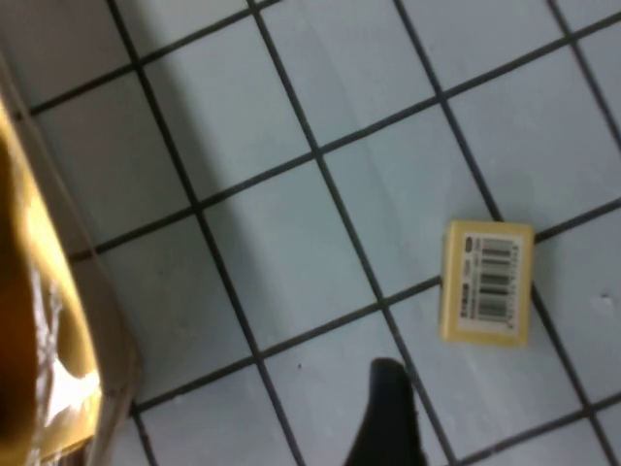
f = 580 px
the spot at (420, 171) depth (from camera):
19.7 cm
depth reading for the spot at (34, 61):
20.5 cm
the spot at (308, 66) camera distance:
20.1 cm
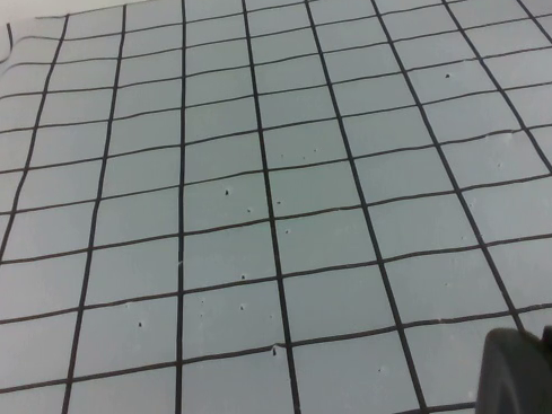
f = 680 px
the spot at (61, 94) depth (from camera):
50.7 cm
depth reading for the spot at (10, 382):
32.0 cm
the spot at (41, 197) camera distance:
42.0 cm
